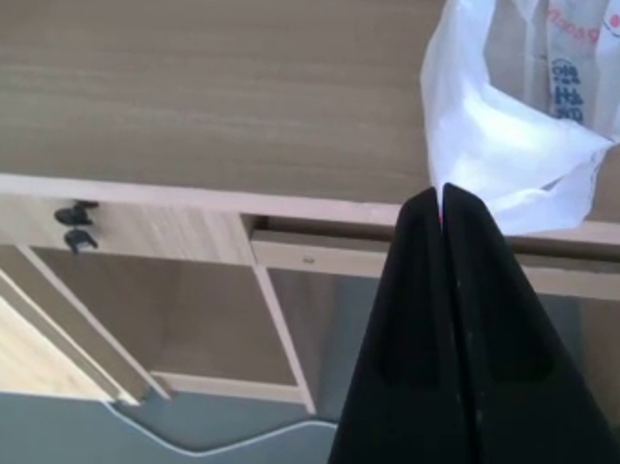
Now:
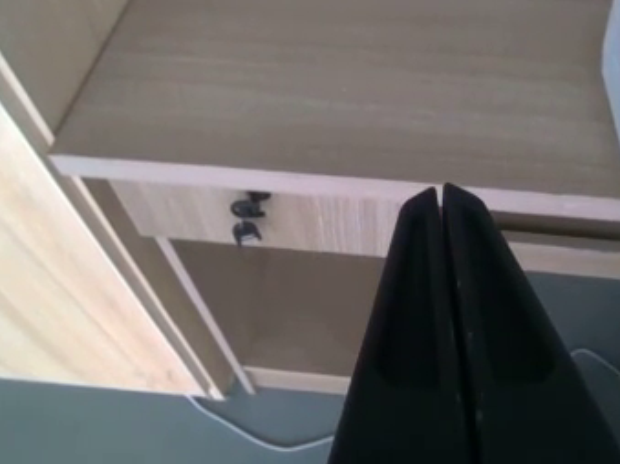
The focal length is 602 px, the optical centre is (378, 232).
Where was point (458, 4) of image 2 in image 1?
[305, 11]
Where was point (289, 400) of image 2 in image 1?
[205, 405]
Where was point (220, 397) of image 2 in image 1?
[134, 402]
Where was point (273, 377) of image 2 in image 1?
[184, 382]
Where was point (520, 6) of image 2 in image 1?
[367, 12]
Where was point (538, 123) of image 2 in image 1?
[357, 130]
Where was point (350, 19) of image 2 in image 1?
[193, 26]
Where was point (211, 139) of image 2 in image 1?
[27, 148]
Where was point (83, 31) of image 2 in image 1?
out of view
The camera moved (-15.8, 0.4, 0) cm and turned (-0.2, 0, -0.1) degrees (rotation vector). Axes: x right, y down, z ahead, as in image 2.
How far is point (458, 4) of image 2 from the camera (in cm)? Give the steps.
Match in image 1: (305, 11)
Lens distortion: small
Without the rotation = (305, 11) rotated by (0.2, 0, 0.1) degrees = (305, 8)
Shift in x = 305 - 458 = -153 px
Pixels from centre = 305 - 378 = -73 px
Depth = (focal length * move right - pixels from centre * move ahead) / shift = (602 * (-15.8) - (-73) * 0) / (-153) = (-9511.6 - 0) / (-153) = -9511.6 / (-153) = 62.2 cm
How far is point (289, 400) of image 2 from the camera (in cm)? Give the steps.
Match in image 1: (205, 405)
Lens distortion: small
Without the rotation = (205, 405) rotated by (0.2, 0, 0.1) degrees = (205, 402)
Shift in x = 205 - 289 = -84 px
Pixels from centre = 205 - 378 = -173 px
Depth = (focal length * move right - pixels from centre * move ahead) / shift = (602 * (-15.8) - (-173) * 0) / (-84) = (-9511.6 - 0) / (-84) = -9511.6 / (-84) = 113.2 cm
